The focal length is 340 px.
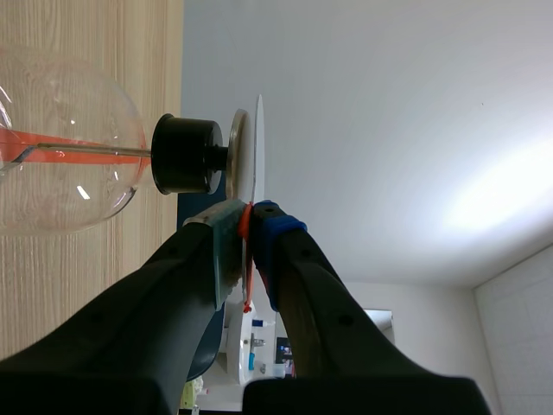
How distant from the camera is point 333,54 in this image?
107.3 centimetres

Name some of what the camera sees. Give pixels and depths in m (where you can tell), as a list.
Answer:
- metal cap plate [236, 160]: 0.152 m
- white disc [257, 148]

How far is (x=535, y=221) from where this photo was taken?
185.1cm

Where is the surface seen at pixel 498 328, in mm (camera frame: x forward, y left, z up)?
(2466, -1600, -912)

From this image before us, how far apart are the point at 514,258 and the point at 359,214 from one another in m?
1.219

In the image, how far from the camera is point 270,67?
3.694 ft

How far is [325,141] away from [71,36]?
1.223 metres

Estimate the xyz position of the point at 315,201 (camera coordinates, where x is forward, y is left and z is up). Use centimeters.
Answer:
(181.7, -18.2, 2.5)

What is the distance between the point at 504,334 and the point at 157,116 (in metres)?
2.826

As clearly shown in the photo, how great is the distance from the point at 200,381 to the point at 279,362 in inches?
25.75

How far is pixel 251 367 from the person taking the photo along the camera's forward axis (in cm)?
249.2

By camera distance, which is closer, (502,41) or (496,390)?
(502,41)

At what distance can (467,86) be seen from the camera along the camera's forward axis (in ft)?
3.778

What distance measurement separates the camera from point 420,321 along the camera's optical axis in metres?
2.676

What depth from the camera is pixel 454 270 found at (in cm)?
248.8

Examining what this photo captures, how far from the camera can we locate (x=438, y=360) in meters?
2.538

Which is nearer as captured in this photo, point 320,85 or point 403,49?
point 403,49

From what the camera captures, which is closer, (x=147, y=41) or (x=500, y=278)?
(x=147, y=41)
